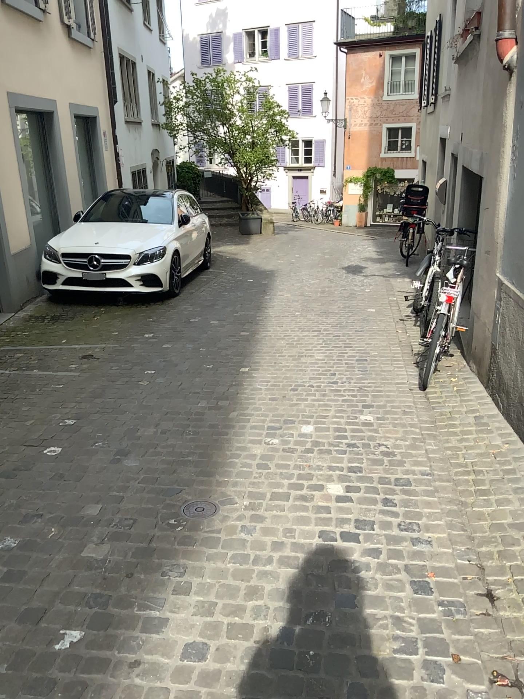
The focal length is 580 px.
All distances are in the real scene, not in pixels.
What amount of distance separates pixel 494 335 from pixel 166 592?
2877 millimetres

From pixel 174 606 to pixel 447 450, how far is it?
1.83 meters

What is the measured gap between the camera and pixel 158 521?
2.69 m

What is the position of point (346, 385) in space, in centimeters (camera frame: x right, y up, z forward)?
(64, -32, 435)

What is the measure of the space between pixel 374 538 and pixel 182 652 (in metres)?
0.98

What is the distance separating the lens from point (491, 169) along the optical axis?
13.3ft

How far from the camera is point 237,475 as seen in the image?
310cm

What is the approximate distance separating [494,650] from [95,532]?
167cm

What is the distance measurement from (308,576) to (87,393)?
257cm

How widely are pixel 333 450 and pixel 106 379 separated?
6.82ft

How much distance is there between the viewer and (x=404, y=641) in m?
1.96

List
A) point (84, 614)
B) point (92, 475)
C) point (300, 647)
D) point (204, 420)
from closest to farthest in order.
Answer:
point (300, 647) < point (84, 614) < point (92, 475) < point (204, 420)

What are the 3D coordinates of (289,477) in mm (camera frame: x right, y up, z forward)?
(150, -717, 3062)

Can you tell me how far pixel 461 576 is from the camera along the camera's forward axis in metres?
2.28

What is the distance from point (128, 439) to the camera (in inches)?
139

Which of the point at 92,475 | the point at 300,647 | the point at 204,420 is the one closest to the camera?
the point at 300,647

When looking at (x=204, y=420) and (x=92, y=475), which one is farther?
(x=204, y=420)

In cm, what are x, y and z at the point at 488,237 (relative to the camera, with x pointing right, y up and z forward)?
(163, 75, 416)

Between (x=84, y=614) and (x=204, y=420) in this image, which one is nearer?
(x=84, y=614)

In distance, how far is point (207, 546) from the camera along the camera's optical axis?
2500 mm

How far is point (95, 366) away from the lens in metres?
4.91

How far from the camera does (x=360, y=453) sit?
331cm
